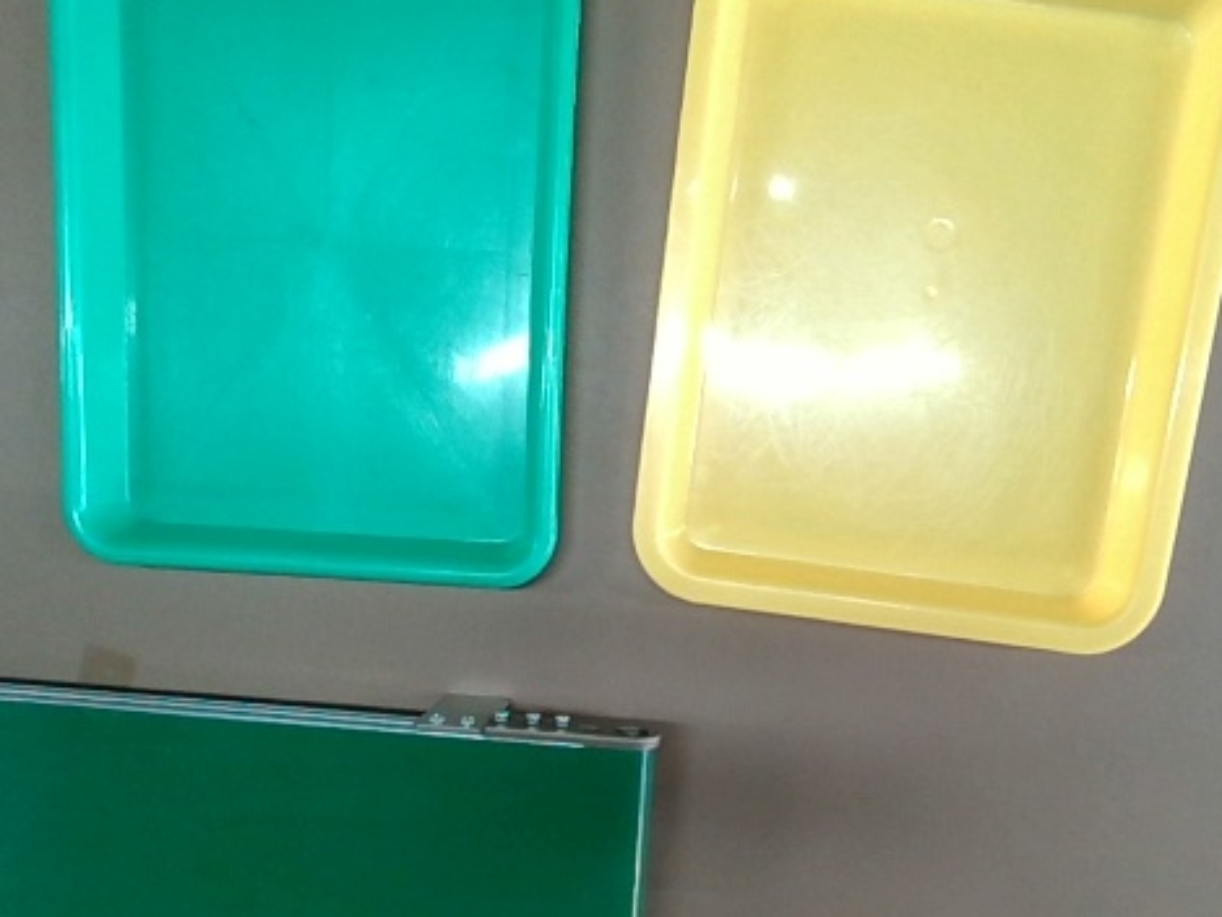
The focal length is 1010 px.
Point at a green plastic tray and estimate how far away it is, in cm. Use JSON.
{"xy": [311, 165], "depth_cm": 50.6}
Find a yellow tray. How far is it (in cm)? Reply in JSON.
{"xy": [960, 181], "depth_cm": 49.7}
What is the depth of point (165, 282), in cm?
51.6
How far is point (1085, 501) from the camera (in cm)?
51.7
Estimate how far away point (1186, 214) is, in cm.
48.3
